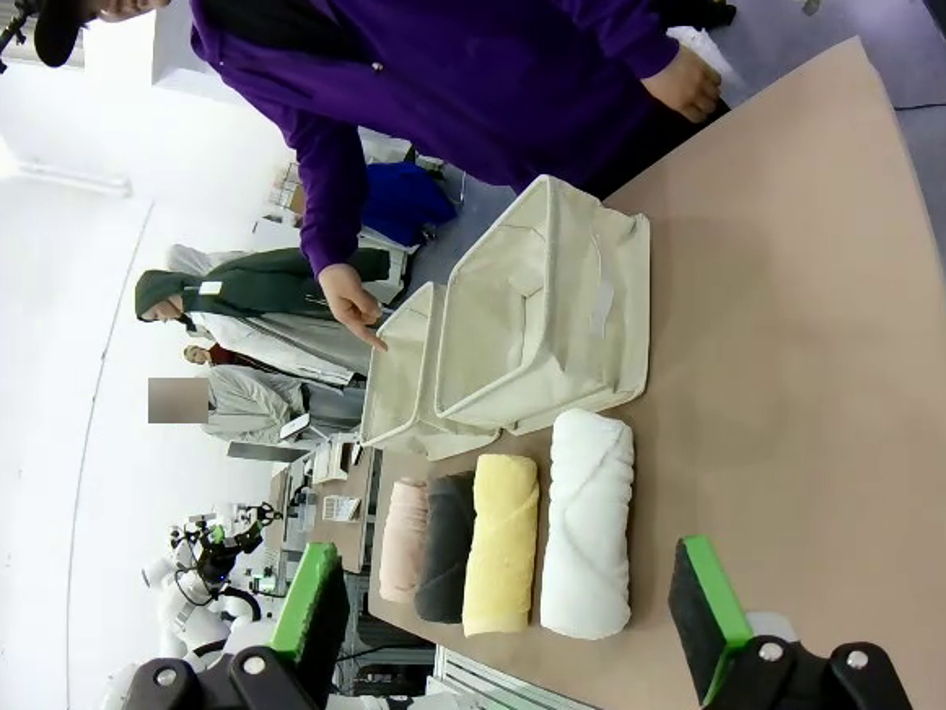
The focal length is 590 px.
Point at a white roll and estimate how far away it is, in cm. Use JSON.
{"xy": [585, 601], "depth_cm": 50.4}
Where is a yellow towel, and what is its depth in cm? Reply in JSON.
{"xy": [497, 590], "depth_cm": 66.1}
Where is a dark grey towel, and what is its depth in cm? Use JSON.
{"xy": [450, 495], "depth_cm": 81.9}
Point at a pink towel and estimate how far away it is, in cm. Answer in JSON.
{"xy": [407, 513], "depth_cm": 97.9}
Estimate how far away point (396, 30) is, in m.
0.581
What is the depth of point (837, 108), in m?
0.422
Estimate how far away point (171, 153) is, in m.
4.180
